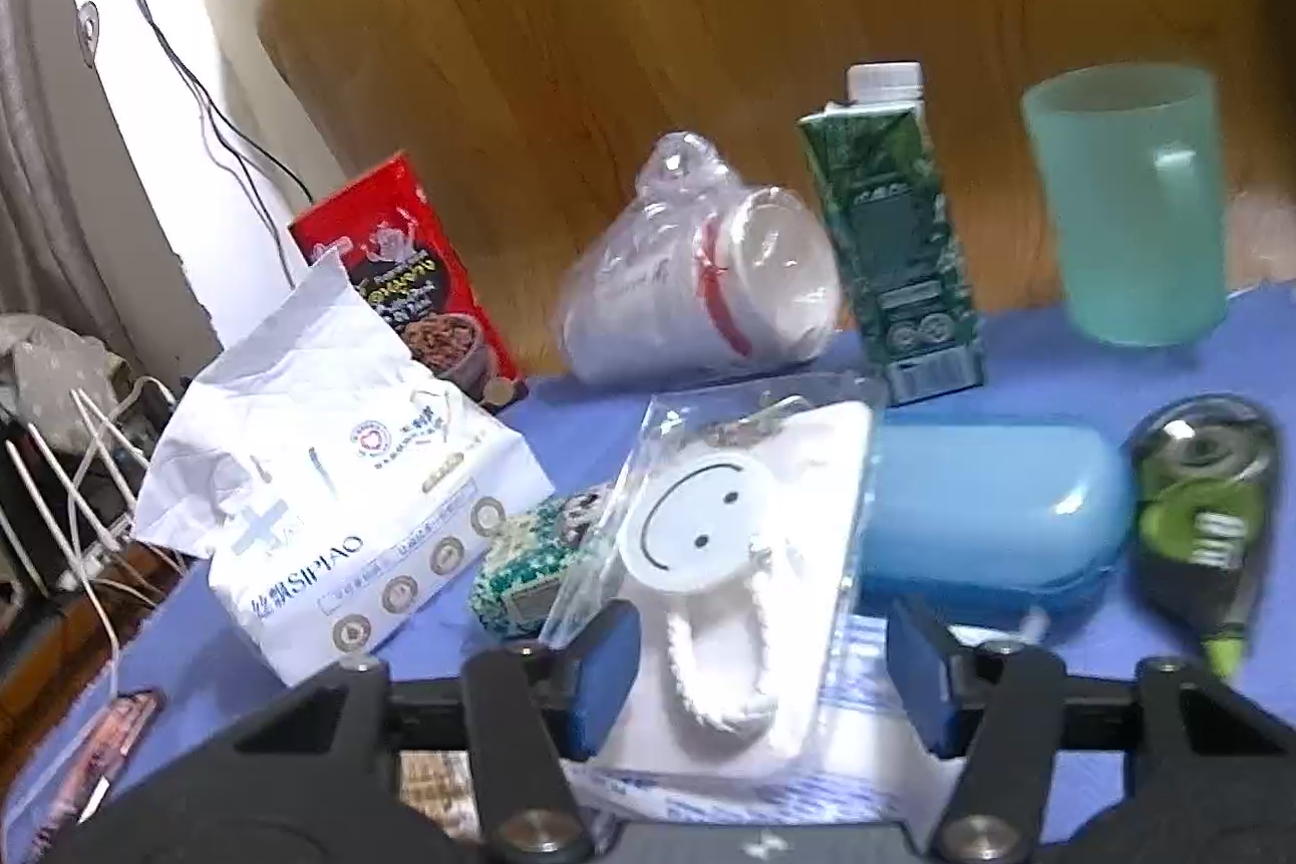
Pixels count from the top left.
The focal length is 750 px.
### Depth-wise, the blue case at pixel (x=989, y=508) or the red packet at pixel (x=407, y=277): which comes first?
the blue case

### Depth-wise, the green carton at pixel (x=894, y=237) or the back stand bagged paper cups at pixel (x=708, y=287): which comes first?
the green carton

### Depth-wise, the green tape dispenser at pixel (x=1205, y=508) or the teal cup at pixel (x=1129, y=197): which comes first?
the green tape dispenser

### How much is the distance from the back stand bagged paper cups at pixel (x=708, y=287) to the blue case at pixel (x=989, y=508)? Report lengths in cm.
20.9 cm

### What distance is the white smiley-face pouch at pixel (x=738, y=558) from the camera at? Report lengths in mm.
165 mm

